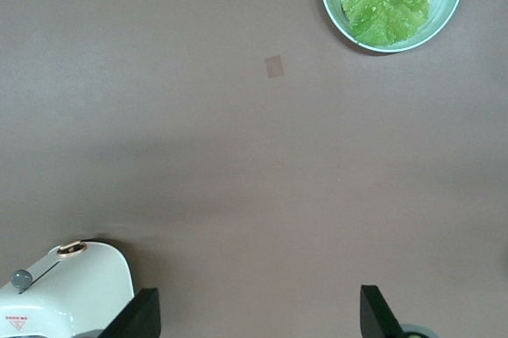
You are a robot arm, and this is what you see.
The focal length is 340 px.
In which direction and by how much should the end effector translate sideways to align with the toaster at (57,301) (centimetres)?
Left by 27.0 centimetres
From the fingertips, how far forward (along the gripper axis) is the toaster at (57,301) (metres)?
About 0.242 metres
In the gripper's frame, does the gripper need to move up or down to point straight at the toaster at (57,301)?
Down
